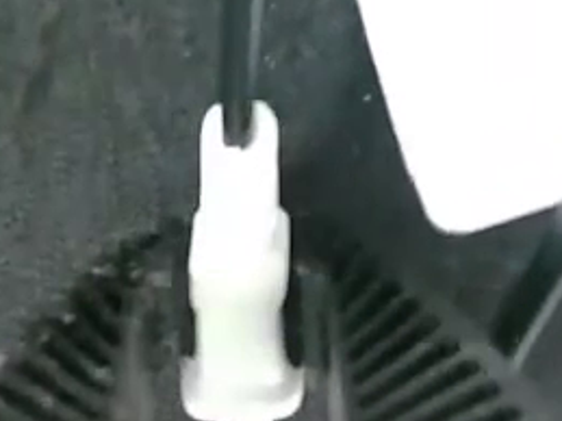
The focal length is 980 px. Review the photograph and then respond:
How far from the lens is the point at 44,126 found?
5.03 inches

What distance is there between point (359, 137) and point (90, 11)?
0.122ft

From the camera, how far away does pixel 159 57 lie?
121mm

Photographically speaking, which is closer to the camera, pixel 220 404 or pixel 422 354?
pixel 422 354

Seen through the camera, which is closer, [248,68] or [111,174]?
[248,68]

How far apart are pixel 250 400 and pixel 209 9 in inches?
1.89

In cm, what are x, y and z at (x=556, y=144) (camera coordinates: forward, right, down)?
(9.6, 2.7, -0.6)

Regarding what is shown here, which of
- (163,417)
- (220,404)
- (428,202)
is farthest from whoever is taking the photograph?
(163,417)

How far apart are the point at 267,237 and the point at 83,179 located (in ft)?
0.098

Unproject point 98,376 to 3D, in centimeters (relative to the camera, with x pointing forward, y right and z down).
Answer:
(10.1, -1.8, 1.7)

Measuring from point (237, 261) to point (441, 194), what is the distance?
0.028 m

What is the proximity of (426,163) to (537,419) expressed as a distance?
0.086 ft

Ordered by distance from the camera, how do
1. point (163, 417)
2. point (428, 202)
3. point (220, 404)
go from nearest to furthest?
point (428, 202) → point (220, 404) → point (163, 417)

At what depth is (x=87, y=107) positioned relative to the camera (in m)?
0.126

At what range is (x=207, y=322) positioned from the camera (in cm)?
12.0

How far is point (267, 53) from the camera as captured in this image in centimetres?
11.9

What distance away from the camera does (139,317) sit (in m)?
0.112

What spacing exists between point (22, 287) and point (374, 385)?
0.065 m

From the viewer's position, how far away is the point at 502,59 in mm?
93

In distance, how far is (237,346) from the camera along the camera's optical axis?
12.1 centimetres

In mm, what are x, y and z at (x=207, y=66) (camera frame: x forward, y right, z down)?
(121, -9, -18)

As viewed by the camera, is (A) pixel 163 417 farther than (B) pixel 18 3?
Yes

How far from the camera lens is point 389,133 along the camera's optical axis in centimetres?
12.5
